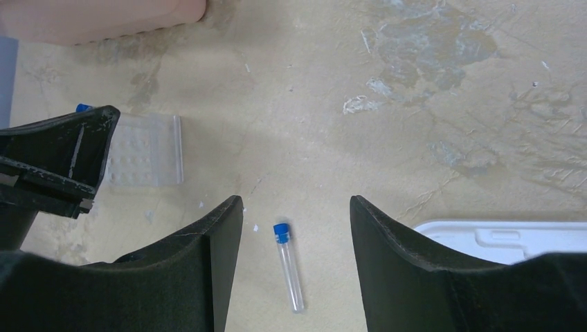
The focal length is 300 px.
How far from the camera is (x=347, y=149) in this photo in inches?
10.06

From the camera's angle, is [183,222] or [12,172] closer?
[12,172]

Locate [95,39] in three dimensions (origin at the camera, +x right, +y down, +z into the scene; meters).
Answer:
(-0.249, -0.162, 0.364)

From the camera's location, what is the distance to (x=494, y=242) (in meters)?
0.203

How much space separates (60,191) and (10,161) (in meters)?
0.035

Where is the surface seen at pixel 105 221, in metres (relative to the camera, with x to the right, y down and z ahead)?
(-0.257, 0.067, 0.396)

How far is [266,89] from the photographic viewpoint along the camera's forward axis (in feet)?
0.931

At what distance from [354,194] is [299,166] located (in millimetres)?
56

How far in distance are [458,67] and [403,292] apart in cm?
20.0

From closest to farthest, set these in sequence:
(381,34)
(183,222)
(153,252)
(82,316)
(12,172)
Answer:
(82,316) → (153,252) → (12,172) → (381,34) → (183,222)

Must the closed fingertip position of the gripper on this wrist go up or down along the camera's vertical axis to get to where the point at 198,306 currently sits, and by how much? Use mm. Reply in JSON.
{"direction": "down", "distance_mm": 22}

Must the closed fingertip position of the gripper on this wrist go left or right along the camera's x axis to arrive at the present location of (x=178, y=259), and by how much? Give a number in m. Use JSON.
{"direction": "left", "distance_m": 0.028}

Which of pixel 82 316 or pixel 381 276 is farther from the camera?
pixel 381 276

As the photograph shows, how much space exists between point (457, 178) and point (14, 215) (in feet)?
1.008

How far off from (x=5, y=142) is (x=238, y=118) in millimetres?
171

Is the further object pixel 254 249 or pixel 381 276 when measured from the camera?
pixel 254 249

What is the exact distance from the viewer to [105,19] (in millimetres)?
294

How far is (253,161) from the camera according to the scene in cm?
29.5

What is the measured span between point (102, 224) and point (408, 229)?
426 mm

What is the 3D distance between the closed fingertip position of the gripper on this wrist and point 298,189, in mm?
127

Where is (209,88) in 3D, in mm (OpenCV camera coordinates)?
(-93, -85, 311)

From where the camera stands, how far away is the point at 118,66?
367 mm

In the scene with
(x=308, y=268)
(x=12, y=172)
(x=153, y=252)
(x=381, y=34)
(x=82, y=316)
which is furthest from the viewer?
(x=308, y=268)

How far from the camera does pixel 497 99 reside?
0.209 metres

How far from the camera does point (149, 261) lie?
7.0 cm

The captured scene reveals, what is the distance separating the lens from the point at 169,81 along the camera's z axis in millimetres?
333

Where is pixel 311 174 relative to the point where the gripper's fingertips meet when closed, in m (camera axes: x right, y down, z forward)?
(0.012, -0.012, 0.121)
